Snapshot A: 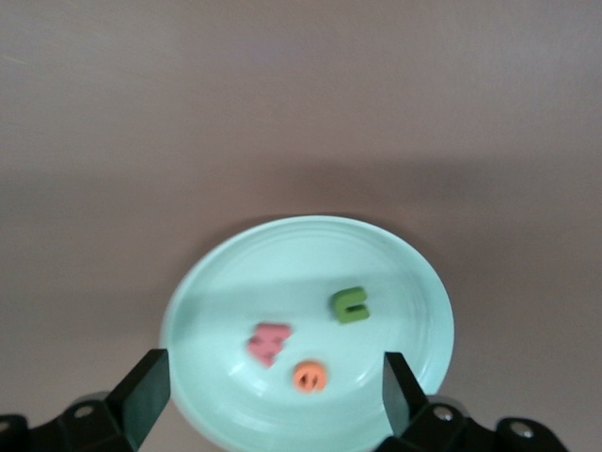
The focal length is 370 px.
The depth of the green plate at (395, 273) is 257 millimetres.
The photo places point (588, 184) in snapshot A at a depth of 254 millimetres.
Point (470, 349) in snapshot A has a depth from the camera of 288 millimetres.
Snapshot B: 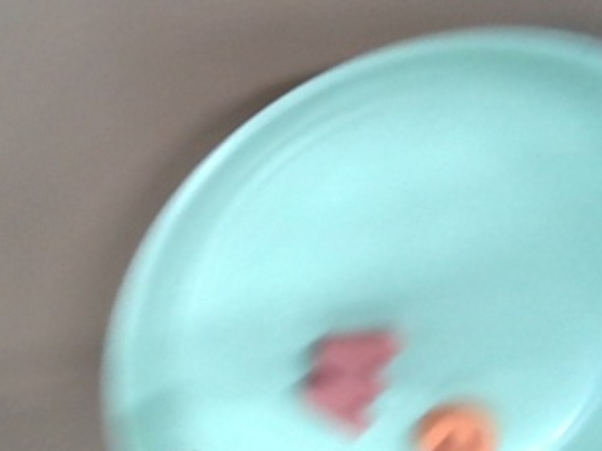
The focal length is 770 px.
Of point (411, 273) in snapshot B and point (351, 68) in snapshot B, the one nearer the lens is point (351, 68) in snapshot B.
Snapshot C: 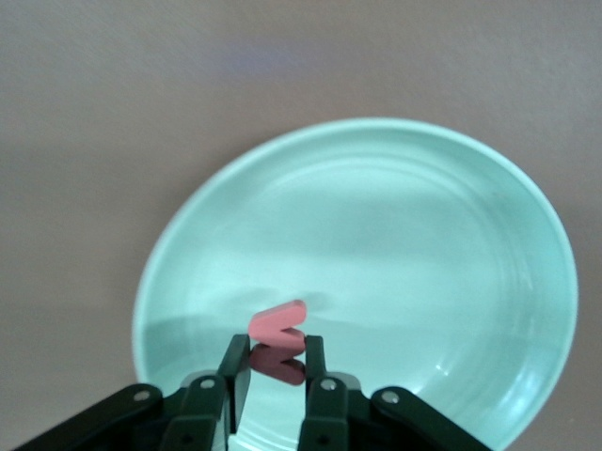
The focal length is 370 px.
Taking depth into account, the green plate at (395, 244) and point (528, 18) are 114 millimetres apart.
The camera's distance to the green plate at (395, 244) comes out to 174 millimetres.
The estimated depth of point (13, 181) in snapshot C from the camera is 154 millimetres.
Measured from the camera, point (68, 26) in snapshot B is 201 millimetres away.
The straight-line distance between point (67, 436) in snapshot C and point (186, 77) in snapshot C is 130 millimetres.
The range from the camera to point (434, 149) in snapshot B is 220 millimetres.
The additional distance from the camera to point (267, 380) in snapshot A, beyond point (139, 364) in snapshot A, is 145 millimetres.
